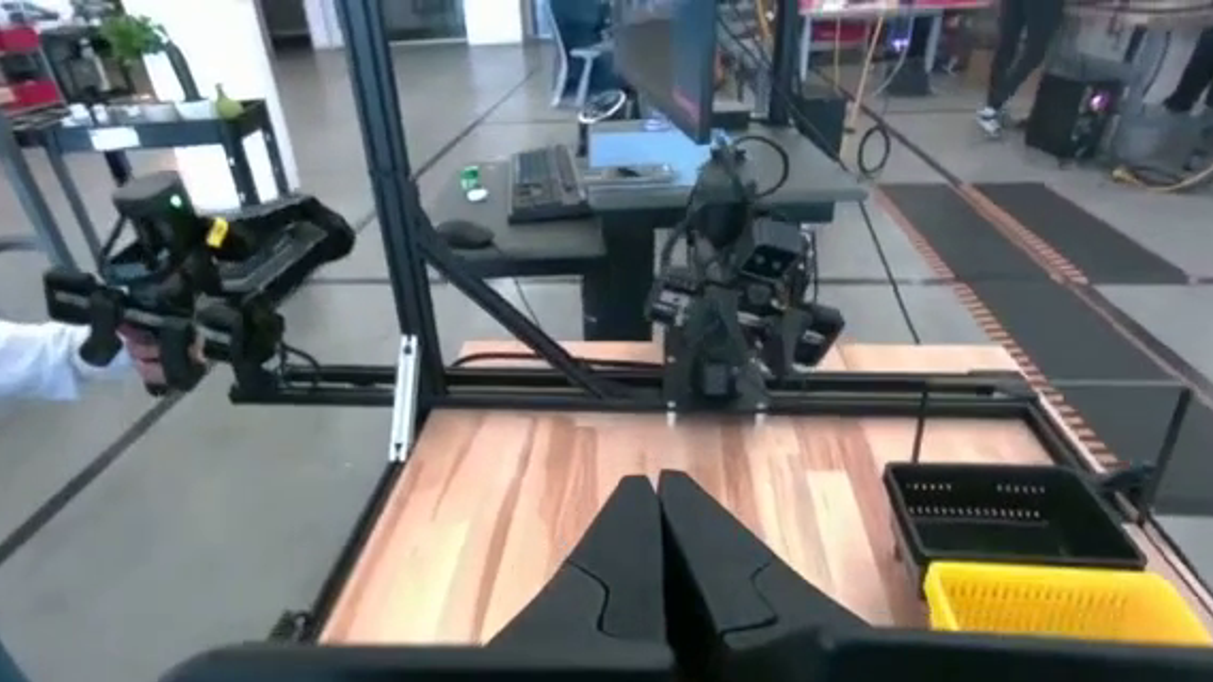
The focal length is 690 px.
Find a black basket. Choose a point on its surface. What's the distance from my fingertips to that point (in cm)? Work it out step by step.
Where the fingertips would meet: at (644, 503), depth ≈ 10.9 cm
Black basket: at (981, 512), depth ≈ 59.4 cm
Ahead = object depth − fingertip depth = 59.4 − 10.9 = 48.5 cm
Right of the fingertips ≈ 33.9 cm
Down from the fingertips ≈ 9.1 cm
Distance = √(ahead² + right² + down²) = √(48.5² + 33.9² + 9.1²) = 59.9 cm
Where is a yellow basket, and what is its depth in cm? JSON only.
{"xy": [1118, 606], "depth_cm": 47.4}
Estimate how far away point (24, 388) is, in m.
0.754
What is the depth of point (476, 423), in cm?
88.1
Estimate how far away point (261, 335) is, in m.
0.890
